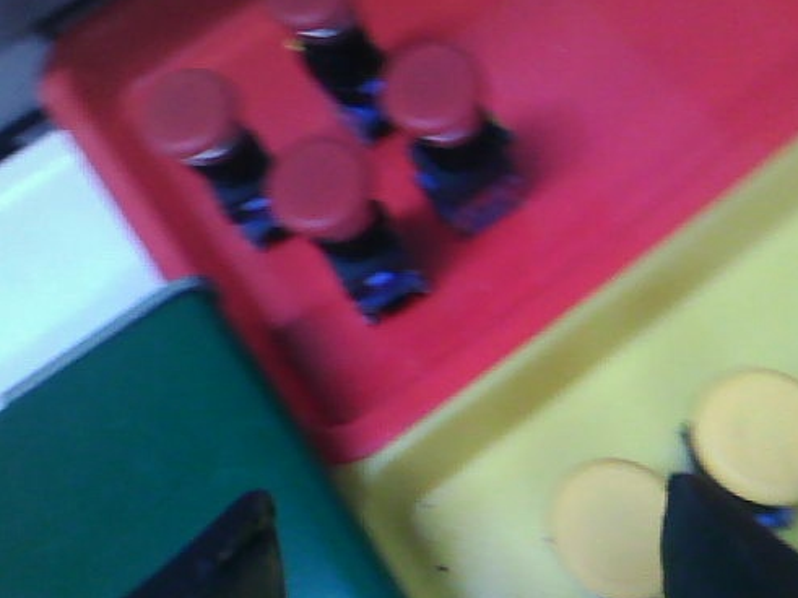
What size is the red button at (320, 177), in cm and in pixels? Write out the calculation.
Actual size ~ 3.6 cm
Endpoints: (320, 138), (320, 239)
Size in pixels = 239 - 138 = 101 px
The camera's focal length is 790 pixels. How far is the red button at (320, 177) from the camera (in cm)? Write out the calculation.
Distance from the camera = focal length * actual size / size in pixels = 790 * 3.6 / 101 = 28.2 cm
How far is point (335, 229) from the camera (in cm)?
26.8
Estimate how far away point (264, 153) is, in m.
0.325
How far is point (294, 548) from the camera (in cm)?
23.4
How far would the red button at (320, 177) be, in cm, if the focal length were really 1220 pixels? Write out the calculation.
Distance from the camera = focal length * actual size / size in pixels = 1220 * 3.6 / 101 = 43.5 cm
